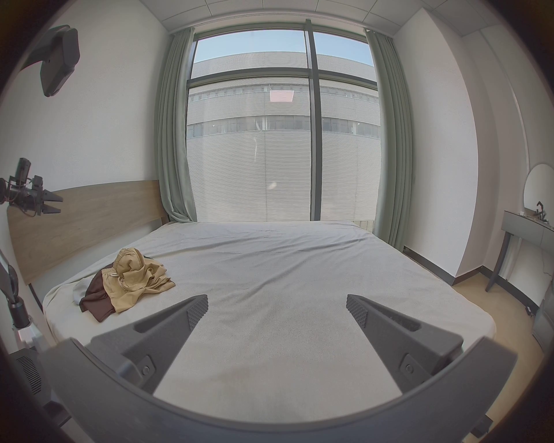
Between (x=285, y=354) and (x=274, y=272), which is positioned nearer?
(x=285, y=354)

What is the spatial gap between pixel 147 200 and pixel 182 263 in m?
0.949

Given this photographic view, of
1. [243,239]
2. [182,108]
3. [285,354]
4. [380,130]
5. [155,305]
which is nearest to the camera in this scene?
[285,354]

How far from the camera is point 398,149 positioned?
120.6cm

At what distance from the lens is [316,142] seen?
1.322 metres

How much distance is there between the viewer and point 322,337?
322mm

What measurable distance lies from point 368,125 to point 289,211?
131.0 cm

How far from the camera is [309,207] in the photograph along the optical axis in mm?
1615

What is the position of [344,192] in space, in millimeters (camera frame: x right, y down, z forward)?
(705, -308, 1468)

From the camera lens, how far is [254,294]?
1.651ft

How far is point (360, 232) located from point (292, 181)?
2.779 ft

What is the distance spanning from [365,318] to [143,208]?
163.5 centimetres

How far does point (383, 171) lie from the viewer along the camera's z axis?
4.301 feet

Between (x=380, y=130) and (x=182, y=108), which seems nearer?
(x=182, y=108)

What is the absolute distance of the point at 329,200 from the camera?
1.492 metres

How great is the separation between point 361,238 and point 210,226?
4.164 feet

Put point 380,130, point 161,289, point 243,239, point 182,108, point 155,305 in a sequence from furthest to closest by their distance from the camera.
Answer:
1. point 380,130
2. point 182,108
3. point 243,239
4. point 161,289
5. point 155,305

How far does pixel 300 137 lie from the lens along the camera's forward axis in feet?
4.721

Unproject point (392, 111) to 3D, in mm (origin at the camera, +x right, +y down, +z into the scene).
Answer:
(1231, -1170, 1107)

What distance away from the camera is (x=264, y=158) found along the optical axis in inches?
58.61

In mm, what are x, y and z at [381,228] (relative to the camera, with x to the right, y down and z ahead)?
(1124, 77, 1415)

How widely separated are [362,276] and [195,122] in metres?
2.007

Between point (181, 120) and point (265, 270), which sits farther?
point (181, 120)
